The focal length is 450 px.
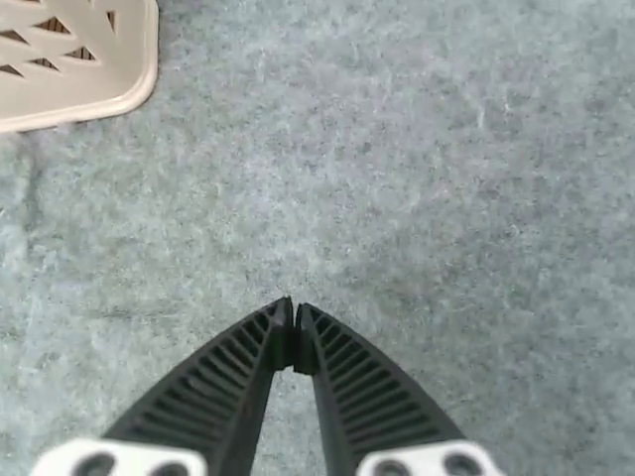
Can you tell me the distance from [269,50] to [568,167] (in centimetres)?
12.8

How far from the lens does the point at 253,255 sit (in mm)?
177

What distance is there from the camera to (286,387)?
0.159 meters

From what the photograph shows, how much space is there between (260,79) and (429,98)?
71 mm

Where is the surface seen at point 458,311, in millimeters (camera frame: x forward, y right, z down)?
(157, 51, 27)

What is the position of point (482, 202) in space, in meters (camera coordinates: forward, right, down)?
(0.165, 0.062, -0.011)

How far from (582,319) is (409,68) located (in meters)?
0.111

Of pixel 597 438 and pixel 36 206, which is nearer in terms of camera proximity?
pixel 597 438

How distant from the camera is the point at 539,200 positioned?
16.1 centimetres

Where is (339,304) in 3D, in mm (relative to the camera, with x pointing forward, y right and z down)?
(165, 10, 26)

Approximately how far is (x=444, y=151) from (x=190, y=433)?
0.134 metres

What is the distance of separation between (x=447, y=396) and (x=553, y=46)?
5.33 inches

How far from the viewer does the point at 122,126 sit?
199 millimetres

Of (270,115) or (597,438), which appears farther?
(270,115)

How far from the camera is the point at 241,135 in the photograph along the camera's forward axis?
0.625 feet

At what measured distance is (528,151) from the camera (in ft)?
0.543

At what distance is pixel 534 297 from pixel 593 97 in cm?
7.7

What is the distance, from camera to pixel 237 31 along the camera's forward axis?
7.86 inches

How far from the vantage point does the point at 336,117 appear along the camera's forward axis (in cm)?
18.4

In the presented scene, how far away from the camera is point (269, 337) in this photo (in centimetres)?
11.4
